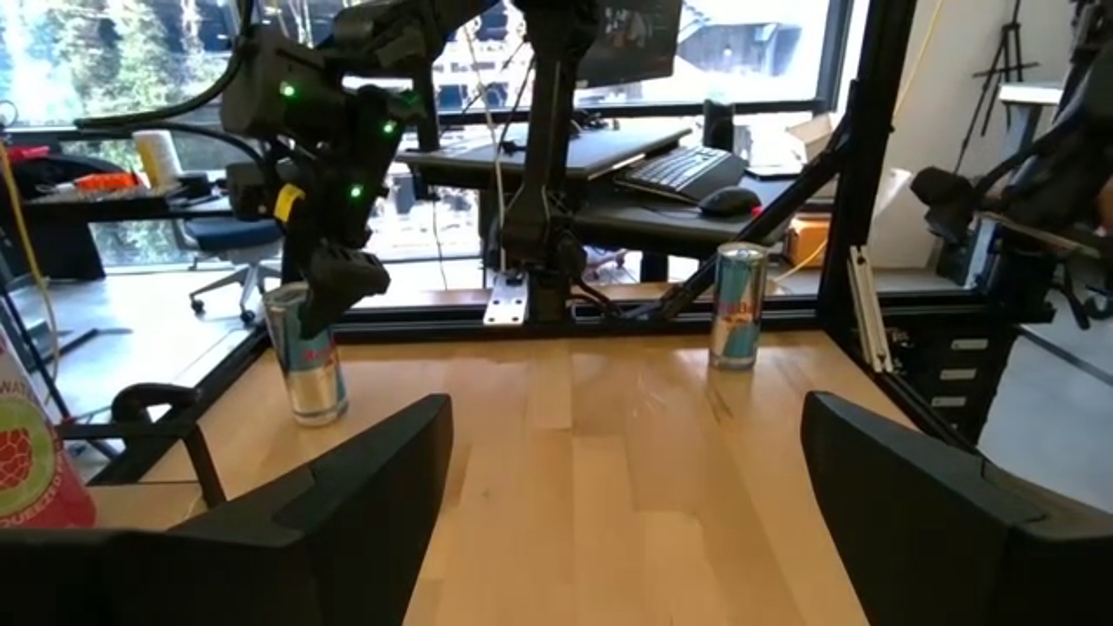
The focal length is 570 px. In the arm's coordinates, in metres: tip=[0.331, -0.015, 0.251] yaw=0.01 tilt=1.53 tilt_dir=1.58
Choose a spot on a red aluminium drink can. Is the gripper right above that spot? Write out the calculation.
Red aluminium drink can: at (44, 494)
Going straight down, the gripper lands: below the image
Error right in the image ≈ -0.206 m
Error up in the image ≈ 0.074 m
Image right, in the arm's axes = (cos(yaw), sin(yaw)) = (cos(0.01), sin(0.01)) = (1.000, 0.010)
Image up, in the arm's axes = (-sin(yaw), cos(yaw)) = (-0.010, 1.000)
Move = error right × image right + error up × image up = -0.206 × (1.000, 0.010) + 0.074 × (-0.010, 1.000) = (-0.207, 0.072) m
New position = tip + move = (0.331, -0.015) + (-0.207, 0.072) = (0.124, 0.057) m
Length of the move = √((-0.207)² + 0.072²) = 0.219 m
Lined up (within 0.02 m)? 0.219 ≥ 0.02, so no
